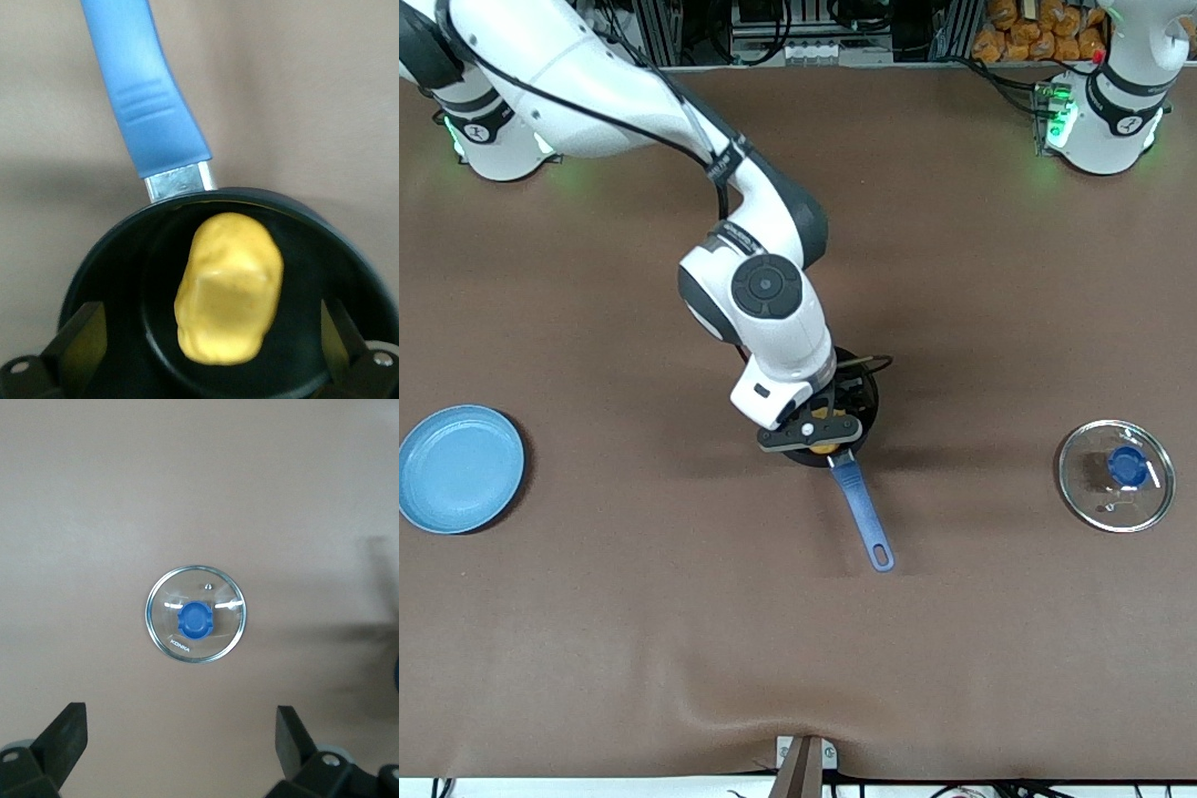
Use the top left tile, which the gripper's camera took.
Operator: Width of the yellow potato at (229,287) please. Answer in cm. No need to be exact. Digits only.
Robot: 5
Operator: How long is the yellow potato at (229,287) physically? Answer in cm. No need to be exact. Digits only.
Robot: 8
